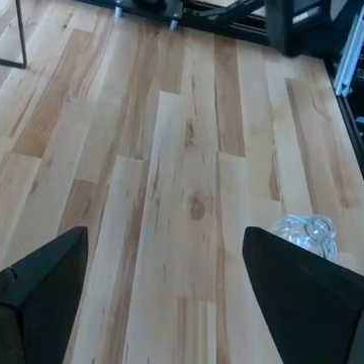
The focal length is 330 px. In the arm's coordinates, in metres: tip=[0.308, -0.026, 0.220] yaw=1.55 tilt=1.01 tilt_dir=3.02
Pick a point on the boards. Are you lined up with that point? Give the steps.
Boards: pixel (164, 273)
Spot straight below the gripper: (111, 361)
Offset right in the image ≈ 0.050 m
Offset up in the image ≈ 0.084 m
Image right, in the arm's axes = (cos(yaw), sin(yaw)) = (cos(1.55), sin(1.55)) = (0.021, 1.000)
Image up, in the arm's axes = (-sin(yaw), cos(yaw)) = (-1.000, 0.021)
Move = offset right × image right + offset up × image up = 0.050 × (0.021, 1.000) + 0.084 × (-1.000, 0.021) = (-0.083, 0.052) m
New position = tip + move = (0.308, -0.026) + (-0.083, 0.052) = (0.225, 0.026) m
Length of the move = √((-0.083)² + 0.052²) = 0.098 m
Lined up (within 0.02 m)? 0.098 ≥ 0.02, so no
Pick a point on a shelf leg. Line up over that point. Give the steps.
Shelf leg: pixel (21, 31)
Spot straight below the gripper: (111, 361)
Offset right in the image ≈ -0.150 m
Offset up in the image ≈ 0.379 m
Image right, in the arm's axes = (cos(yaw), sin(yaw)) = (cos(1.55), sin(1.55)) = (0.021, 1.000)
Image up, in the arm's axes = (-sin(yaw), cos(yaw)) = (-1.000, 0.021)
Move = offset right × image right + offset up × image up = -0.150 × (0.021, 1.000) + 0.379 × (-1.000, 0.021) = (-0.382, -0.142) m
New position = tip + move = (0.308, -0.026) + (-0.382, -0.142) = (-0.074, -0.168) m
Length of the move = √((-0.382)² + (-0.142)²) = 0.408 m
Lined up before the move (within 0.02 m)? 0.408 ≥ 0.02, so no
